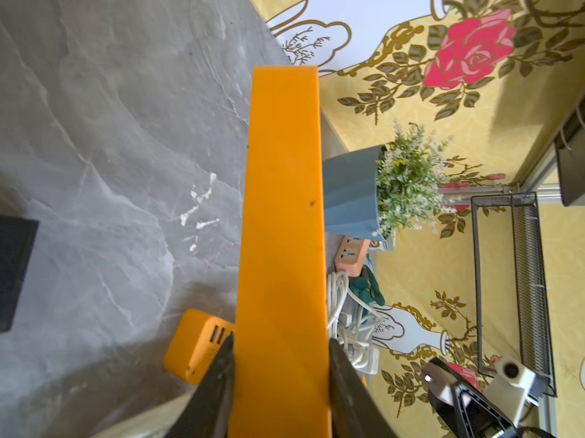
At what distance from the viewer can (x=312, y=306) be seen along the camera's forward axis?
0.080 m

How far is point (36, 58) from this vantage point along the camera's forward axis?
0.425 feet

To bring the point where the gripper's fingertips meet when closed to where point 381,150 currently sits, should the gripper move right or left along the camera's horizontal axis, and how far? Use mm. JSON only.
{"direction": "right", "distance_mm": 128}

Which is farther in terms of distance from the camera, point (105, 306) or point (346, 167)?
point (346, 167)

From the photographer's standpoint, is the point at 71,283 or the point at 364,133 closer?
the point at 71,283

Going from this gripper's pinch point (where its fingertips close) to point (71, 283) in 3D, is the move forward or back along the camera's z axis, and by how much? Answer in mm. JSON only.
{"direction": "forward", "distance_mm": 50}

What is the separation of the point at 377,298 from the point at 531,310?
1.421 feet

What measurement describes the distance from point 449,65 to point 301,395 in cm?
48.7

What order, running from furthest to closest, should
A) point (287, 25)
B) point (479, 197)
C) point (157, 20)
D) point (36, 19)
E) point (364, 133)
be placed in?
point (479, 197) > point (364, 133) > point (287, 25) > point (157, 20) > point (36, 19)

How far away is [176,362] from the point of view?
0.636ft

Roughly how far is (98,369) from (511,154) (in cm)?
82.7

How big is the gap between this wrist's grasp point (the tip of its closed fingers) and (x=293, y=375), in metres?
0.023

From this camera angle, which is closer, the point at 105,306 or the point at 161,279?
the point at 105,306

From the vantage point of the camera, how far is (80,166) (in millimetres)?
148

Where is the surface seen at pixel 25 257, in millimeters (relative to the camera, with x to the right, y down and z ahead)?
(-129, 17, 110)

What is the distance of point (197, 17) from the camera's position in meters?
0.225

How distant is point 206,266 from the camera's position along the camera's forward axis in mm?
238

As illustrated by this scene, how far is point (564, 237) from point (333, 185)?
0.758 meters

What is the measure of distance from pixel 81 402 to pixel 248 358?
160 mm

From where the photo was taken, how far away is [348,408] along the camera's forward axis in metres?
0.065

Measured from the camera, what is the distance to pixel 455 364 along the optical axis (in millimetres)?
754

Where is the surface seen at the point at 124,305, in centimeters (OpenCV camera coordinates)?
(-12.3, 5.9, 17.3)

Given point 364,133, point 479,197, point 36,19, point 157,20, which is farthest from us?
point 479,197

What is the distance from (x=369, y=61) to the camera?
0.398m

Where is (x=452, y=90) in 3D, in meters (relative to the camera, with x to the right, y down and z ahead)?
(0.277, -0.211, 0.441)

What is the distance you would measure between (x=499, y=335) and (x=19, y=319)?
96.7 centimetres

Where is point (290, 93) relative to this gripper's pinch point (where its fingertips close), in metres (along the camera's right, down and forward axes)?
(0.005, -0.097, 0.004)
